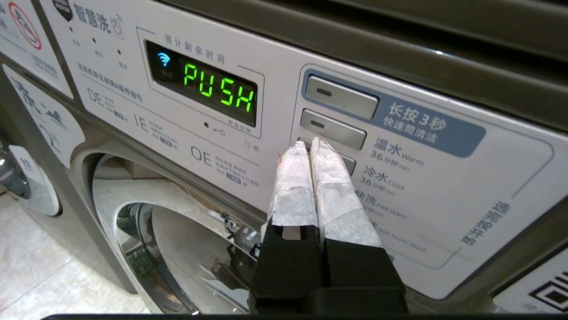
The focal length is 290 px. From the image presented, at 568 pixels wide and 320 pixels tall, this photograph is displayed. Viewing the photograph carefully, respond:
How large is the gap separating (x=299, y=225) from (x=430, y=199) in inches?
2.44

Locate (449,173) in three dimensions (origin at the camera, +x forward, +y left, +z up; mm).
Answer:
(104, -60, -5)

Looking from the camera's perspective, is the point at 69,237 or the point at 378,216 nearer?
the point at 378,216

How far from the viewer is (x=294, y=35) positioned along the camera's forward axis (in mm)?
101

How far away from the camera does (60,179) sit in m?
0.55

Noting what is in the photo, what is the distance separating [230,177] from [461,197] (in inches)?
4.78

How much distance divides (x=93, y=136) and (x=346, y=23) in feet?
0.85

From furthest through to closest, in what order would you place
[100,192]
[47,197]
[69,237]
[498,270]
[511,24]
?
[69,237] → [47,197] → [100,192] → [498,270] → [511,24]

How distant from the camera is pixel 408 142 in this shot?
104 millimetres

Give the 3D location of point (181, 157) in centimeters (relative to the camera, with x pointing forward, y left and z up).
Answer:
(19.1, 6.8, 0.1)

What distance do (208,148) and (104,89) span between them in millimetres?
90

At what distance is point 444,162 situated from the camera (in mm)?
102

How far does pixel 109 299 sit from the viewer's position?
940mm

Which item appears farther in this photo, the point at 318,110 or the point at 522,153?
the point at 318,110

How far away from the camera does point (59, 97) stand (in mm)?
251

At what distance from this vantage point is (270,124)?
133 mm

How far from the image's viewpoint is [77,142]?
30.0cm

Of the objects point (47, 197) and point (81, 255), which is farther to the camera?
point (81, 255)

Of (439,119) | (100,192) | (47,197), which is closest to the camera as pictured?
(439,119)

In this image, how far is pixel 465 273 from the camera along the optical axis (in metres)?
0.13

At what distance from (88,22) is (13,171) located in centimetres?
75.5

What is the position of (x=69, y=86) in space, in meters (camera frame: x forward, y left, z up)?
(0.224, 0.168, 0.057)

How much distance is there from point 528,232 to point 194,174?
0.592ft
